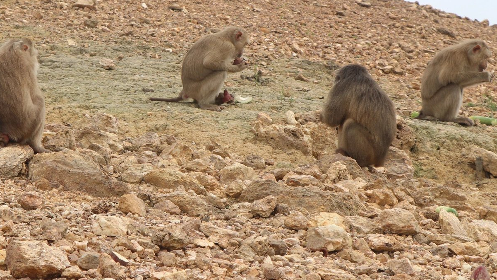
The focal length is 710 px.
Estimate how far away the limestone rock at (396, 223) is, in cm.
538.3
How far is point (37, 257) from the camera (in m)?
4.109
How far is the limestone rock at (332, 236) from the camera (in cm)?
492.6
